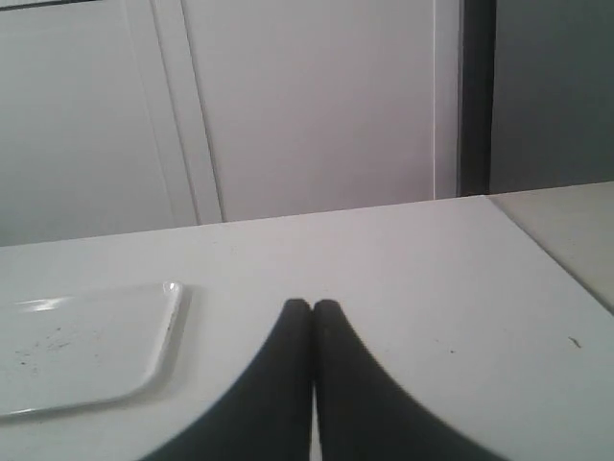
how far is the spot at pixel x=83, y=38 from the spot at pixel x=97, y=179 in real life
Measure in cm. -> Straight line: 23.8 cm.
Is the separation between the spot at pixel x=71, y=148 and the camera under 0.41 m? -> Nope.
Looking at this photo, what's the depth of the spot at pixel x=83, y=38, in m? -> That's 0.780 m.
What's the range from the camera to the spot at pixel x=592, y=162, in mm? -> It's roughly 791 mm from the lens.
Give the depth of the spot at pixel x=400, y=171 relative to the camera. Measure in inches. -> Looks like 34.5 in.
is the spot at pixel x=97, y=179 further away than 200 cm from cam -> Nope.
